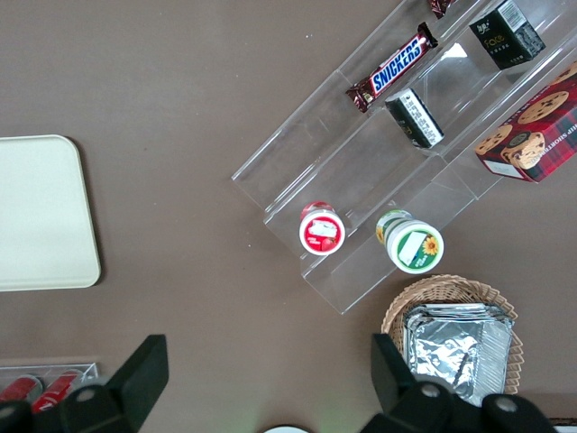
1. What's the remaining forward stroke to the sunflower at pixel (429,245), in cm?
around 20.4 cm
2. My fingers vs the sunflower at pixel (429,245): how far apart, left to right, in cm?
right: 14.9 cm
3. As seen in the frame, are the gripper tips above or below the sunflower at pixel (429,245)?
below
